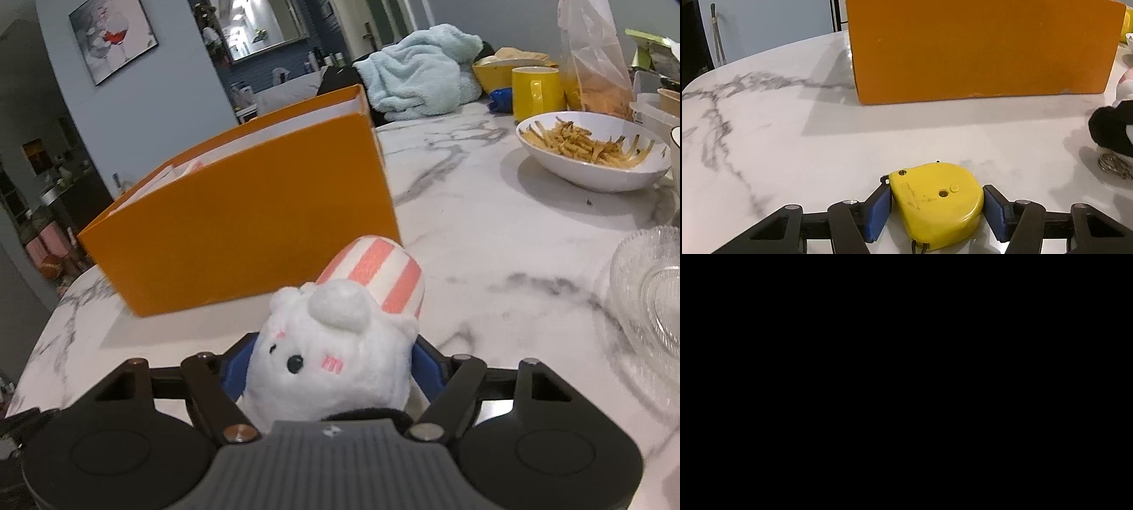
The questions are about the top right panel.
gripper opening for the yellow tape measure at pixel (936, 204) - 1.8 inches
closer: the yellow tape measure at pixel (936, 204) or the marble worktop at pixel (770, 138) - The yellow tape measure
